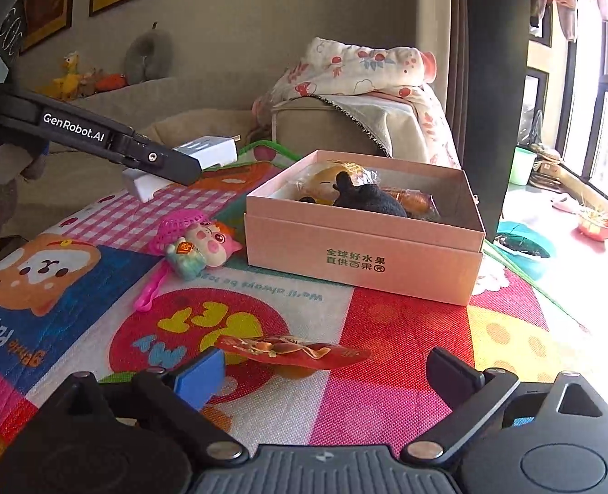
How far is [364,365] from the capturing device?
0.21 meters

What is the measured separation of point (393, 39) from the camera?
3.712 feet

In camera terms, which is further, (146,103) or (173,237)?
(146,103)

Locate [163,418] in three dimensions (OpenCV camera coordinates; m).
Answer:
(-0.033, 0.038, 0.066)

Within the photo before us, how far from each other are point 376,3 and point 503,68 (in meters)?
0.59

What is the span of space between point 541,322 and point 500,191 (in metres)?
0.93

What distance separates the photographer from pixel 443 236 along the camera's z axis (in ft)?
0.80

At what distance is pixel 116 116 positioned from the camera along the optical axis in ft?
4.38

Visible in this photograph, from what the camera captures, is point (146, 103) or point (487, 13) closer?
point (487, 13)

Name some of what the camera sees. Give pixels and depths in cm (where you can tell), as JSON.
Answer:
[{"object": "pink pig toy", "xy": [201, 245], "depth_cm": 29.2}, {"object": "black plush toy", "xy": [367, 200], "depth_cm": 28.1}, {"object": "pink box", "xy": [360, 254], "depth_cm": 27.1}, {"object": "colourful play mat", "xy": [388, 327], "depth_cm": 24.0}, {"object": "flowered blanket", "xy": [365, 71], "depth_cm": 57.3}, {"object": "red snack packet", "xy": [292, 350]}]

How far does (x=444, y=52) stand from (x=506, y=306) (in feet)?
2.51

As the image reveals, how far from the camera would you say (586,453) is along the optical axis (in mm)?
39

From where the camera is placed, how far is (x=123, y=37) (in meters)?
1.38

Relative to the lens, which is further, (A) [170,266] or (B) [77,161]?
(B) [77,161]

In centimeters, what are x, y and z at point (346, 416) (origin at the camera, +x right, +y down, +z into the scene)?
(2.3, 9.4, 17.2)

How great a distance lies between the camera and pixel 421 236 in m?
0.25

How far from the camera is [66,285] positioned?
0.935ft

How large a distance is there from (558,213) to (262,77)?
2251mm
